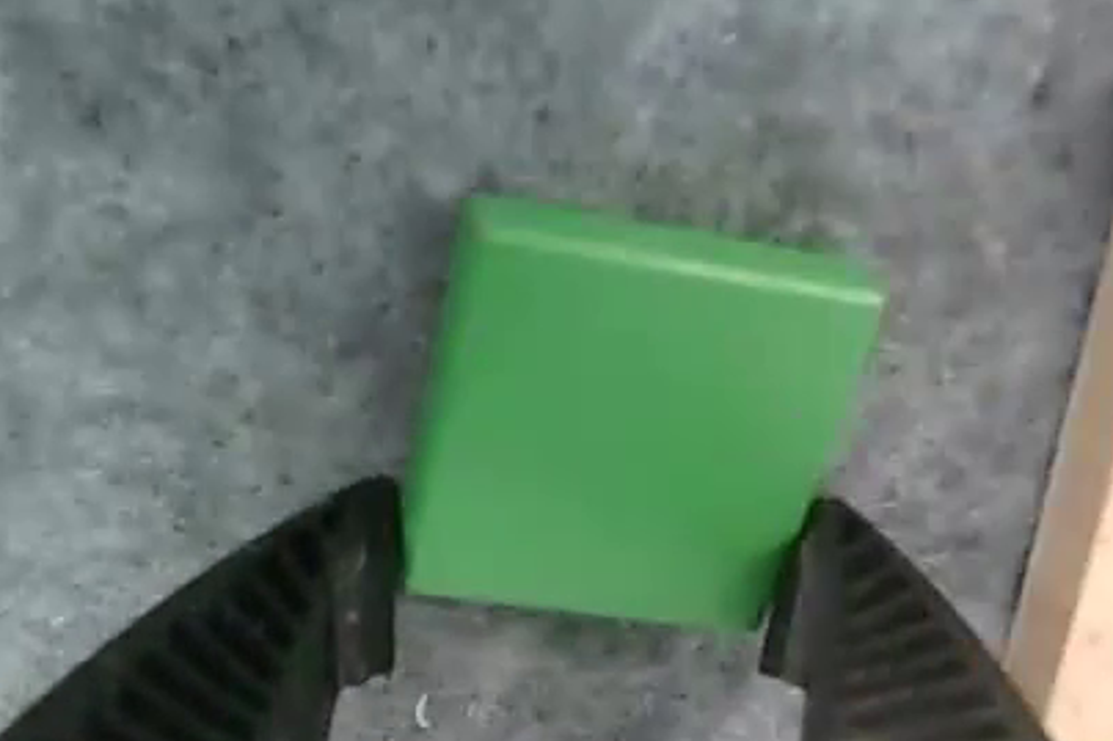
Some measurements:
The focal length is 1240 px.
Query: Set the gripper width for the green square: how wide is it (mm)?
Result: 35
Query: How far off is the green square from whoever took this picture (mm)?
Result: 103
